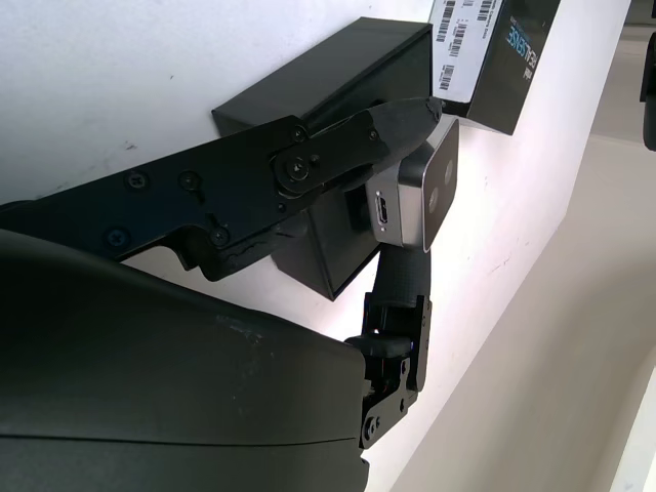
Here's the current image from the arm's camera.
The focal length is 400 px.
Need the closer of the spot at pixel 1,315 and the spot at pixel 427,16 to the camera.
The spot at pixel 1,315
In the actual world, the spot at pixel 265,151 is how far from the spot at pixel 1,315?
Approx. 5.6 centimetres
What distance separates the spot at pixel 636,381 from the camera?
Approx. 90.9 centimetres
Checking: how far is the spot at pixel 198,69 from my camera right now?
Approx. 15.0 centimetres
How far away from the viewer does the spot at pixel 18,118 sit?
Approx. 11.3 centimetres
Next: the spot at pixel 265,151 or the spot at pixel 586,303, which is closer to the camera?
The spot at pixel 265,151
